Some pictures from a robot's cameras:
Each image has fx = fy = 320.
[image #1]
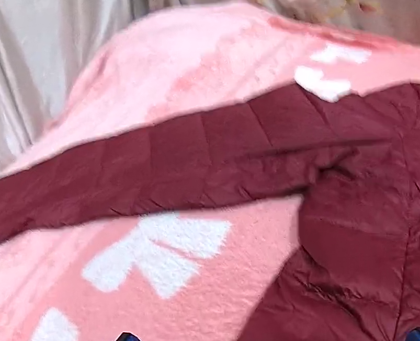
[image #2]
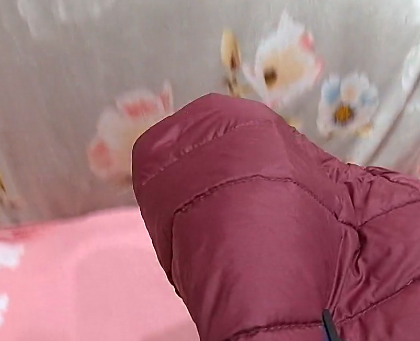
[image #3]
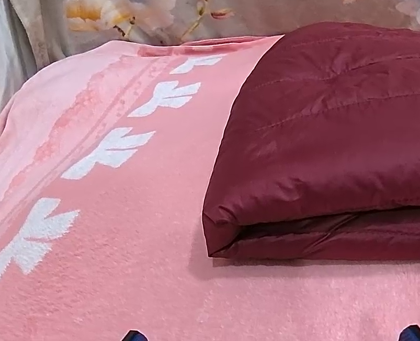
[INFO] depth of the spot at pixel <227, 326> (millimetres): 140
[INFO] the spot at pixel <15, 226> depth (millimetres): 301
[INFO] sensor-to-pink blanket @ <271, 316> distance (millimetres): 138
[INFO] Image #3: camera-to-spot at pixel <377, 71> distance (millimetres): 177
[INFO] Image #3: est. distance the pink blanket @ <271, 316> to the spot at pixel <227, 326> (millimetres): 22
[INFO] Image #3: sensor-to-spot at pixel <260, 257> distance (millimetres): 163
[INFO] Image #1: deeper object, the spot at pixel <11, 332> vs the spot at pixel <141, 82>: spot at pixel <141, 82>
